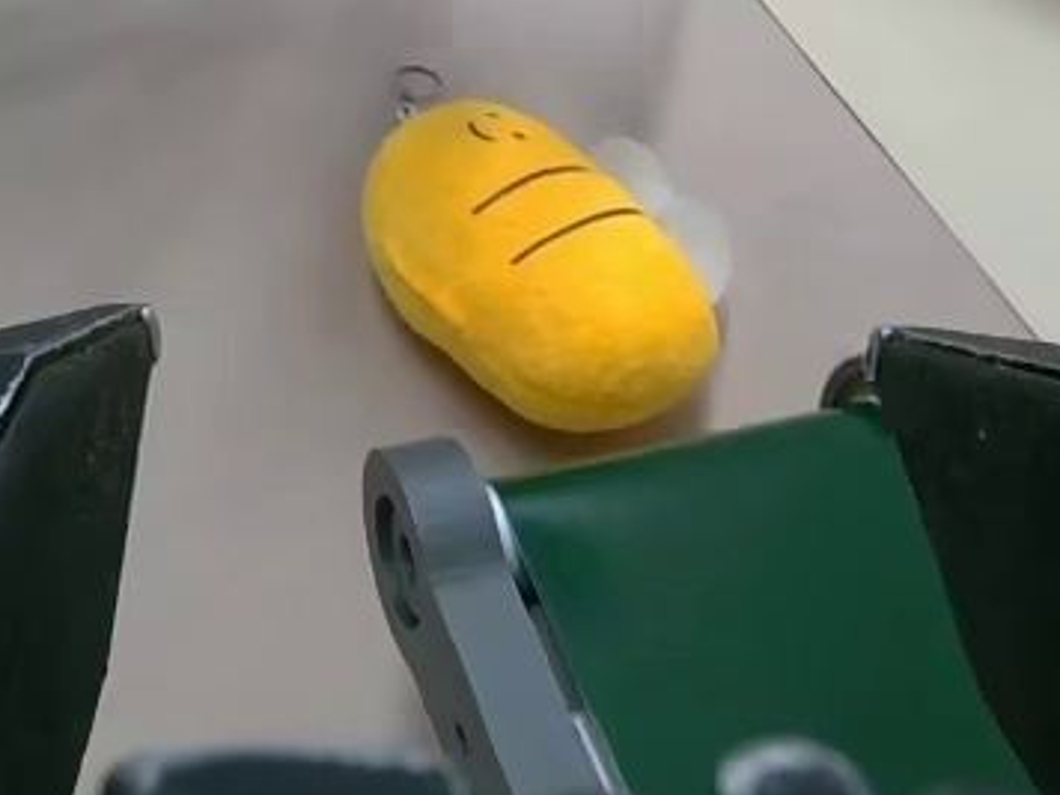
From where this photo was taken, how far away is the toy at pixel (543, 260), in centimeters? 26.6 cm
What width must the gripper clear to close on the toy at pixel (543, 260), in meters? 0.062 m
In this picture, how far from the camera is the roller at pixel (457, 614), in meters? 0.179 m
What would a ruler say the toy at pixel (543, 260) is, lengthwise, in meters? 0.099 m
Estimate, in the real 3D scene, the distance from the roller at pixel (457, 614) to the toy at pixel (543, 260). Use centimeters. 10.5 cm
